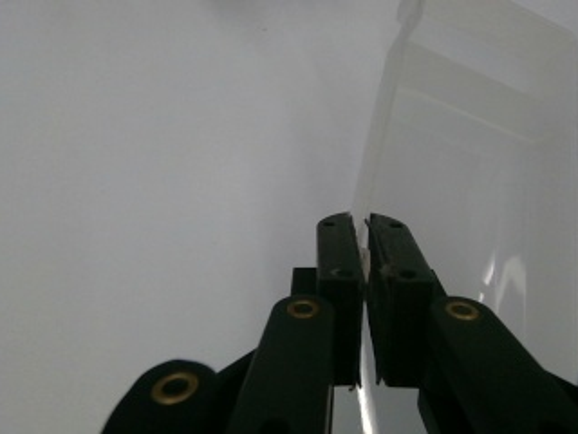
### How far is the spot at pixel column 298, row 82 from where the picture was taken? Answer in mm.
I'd estimate 186 millimetres.

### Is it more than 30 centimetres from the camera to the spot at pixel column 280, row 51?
No

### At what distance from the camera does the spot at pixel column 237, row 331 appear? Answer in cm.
Approximately 13.8 centimetres.

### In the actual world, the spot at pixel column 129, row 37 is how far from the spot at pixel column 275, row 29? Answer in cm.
About 7.0 centimetres.

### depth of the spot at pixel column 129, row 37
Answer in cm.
Around 19.1 centimetres.

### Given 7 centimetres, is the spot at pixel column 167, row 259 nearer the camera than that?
No

